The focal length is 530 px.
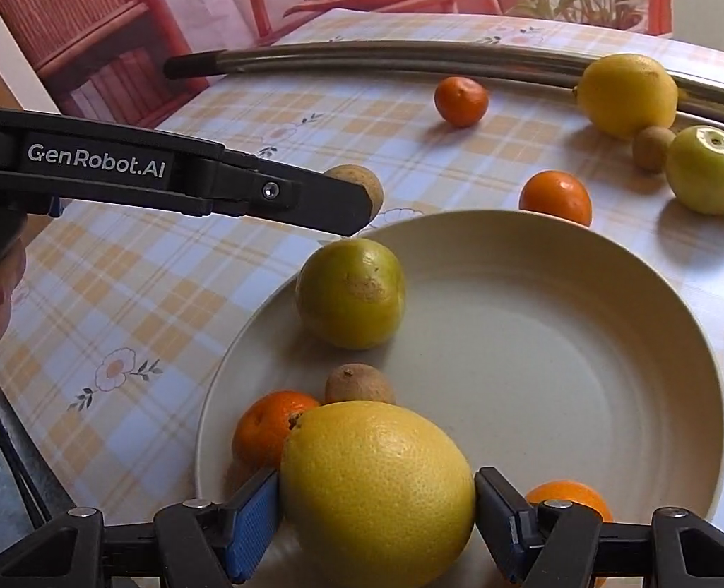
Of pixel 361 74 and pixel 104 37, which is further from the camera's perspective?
pixel 104 37

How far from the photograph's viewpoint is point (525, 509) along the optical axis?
9.3 centimetres

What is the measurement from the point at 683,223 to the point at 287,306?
0.668 feet

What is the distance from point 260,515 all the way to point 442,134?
295mm

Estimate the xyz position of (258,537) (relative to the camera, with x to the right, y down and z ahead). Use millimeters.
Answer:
(-22, 51, 102)

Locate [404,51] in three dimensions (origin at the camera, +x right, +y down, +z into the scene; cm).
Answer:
(3.4, -20.5, 41.2)

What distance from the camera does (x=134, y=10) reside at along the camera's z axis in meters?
0.618

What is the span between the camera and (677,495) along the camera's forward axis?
0.465ft

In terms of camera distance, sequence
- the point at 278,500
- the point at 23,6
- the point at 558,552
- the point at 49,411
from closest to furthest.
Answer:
the point at 558,552 → the point at 278,500 → the point at 49,411 → the point at 23,6

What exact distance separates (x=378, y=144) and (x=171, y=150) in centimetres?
24.7

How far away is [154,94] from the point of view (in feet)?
2.311

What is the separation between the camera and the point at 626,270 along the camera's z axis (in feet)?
0.641

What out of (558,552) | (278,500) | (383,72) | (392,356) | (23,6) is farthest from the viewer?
(23,6)

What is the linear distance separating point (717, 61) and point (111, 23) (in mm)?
724

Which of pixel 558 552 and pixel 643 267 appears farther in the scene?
pixel 643 267

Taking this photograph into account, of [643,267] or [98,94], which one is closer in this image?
[643,267]

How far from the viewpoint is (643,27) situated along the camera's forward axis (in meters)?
0.948

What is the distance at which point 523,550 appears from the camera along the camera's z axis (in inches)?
3.33

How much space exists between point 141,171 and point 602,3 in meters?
1.096

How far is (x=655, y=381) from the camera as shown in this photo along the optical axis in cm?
17.6

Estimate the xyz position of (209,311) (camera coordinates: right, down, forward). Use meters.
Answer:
(-0.086, 0.009, 0.291)

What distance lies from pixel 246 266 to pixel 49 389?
0.153 meters

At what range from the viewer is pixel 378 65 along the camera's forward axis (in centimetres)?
43.3
